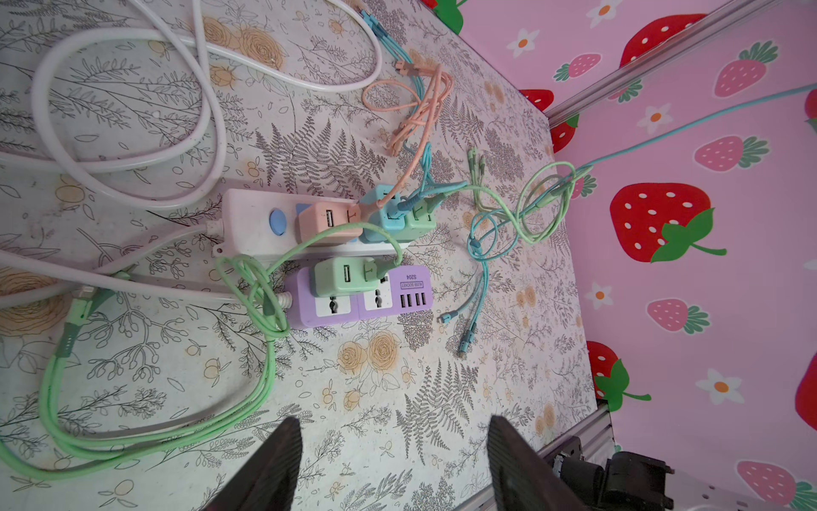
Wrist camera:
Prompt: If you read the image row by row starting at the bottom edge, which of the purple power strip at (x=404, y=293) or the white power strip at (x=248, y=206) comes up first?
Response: The purple power strip.

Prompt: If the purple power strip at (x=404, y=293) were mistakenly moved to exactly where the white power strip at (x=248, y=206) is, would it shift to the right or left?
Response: Left.

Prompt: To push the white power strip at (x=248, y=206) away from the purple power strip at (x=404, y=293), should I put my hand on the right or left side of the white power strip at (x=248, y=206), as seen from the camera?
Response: Right.

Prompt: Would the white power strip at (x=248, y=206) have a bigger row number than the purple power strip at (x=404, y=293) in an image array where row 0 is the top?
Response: No.

